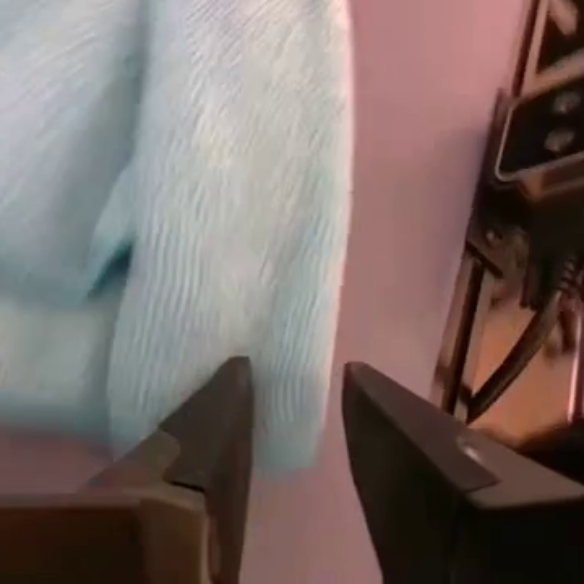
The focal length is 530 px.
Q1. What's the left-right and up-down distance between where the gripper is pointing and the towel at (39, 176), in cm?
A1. left 5.2cm / up 4.2cm

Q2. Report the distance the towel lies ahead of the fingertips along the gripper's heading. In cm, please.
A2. 1.0cm

